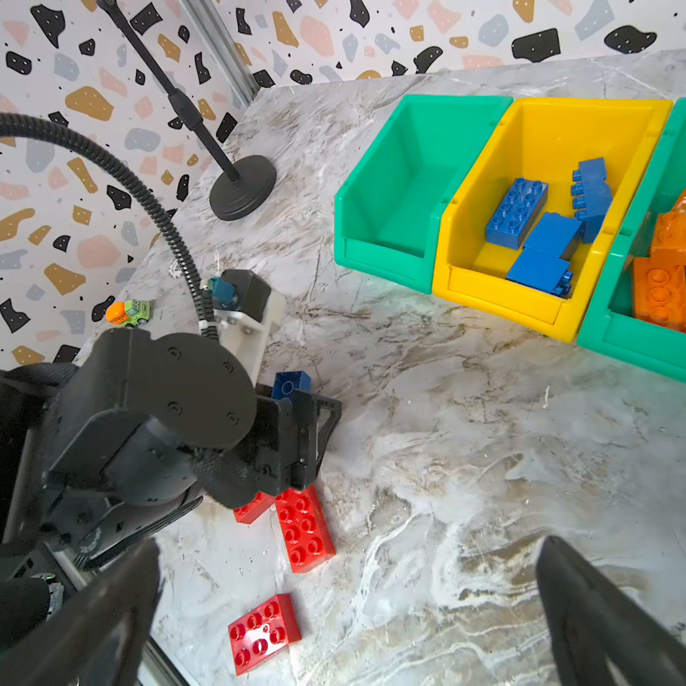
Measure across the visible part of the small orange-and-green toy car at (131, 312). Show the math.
Real size ≈ 6.0 cm
Edge pixels: (106, 311), (151, 313)
Size in pixels = sqrt((151 - 106)^2 + (313 - 311)^2) = 45 px
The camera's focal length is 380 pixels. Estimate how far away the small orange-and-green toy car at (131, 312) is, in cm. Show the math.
Distance from the camera = focal length * real size / size in pixels = 380 * 6.0 / 45 = 50.7 cm
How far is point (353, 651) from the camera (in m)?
0.278
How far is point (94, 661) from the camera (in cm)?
7.6
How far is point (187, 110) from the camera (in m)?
0.491
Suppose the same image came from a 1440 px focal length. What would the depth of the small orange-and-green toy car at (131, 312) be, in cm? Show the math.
Distance from the camera = focal length * real size / size in pixels = 1440 * 6.0 / 45 = 192.0 cm
